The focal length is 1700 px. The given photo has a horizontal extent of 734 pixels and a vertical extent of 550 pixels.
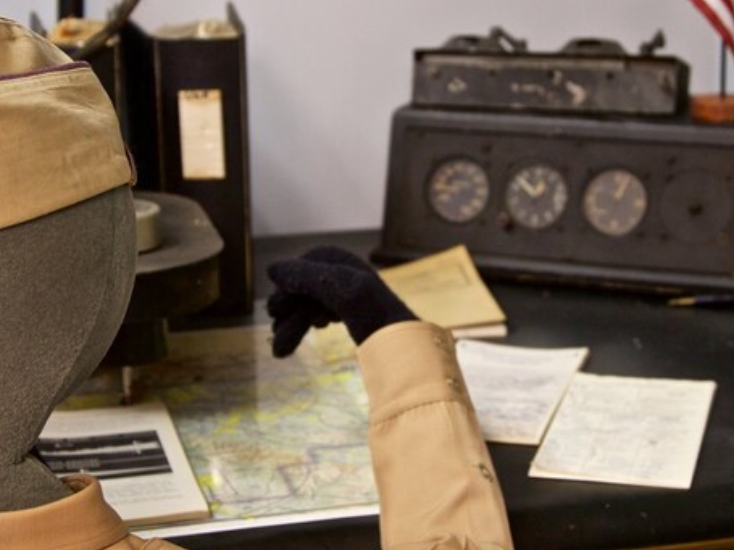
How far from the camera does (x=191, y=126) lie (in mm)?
1718

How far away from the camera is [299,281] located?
4.44 ft

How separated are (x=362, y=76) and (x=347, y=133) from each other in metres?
0.07

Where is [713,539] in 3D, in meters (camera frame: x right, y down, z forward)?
(0.28, 0.21, 1.37)

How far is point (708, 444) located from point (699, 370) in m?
0.19

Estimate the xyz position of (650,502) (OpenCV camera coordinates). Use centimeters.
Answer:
(23, 18, 135)

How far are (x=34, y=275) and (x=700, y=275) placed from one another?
1.05 m

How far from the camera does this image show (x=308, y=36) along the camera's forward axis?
6.76 ft

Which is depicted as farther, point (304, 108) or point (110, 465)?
point (304, 108)

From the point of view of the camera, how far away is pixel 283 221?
6.96 ft

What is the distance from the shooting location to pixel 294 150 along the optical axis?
6.88 ft

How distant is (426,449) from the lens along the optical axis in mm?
1214

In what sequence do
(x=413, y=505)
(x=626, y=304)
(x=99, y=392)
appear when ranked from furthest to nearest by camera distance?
(x=626, y=304), (x=99, y=392), (x=413, y=505)

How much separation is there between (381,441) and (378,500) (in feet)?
0.29

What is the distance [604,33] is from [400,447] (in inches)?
41.3

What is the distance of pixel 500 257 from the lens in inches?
74.0

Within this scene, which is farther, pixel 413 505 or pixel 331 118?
pixel 331 118

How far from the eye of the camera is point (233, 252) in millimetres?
1752

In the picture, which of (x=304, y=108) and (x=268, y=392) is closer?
(x=268, y=392)

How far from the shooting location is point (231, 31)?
1719mm

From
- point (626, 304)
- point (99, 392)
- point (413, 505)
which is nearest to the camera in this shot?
point (413, 505)

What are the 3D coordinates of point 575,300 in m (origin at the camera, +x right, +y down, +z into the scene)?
(0.22, 0.03, 1.84)

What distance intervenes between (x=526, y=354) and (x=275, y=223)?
1.82 feet
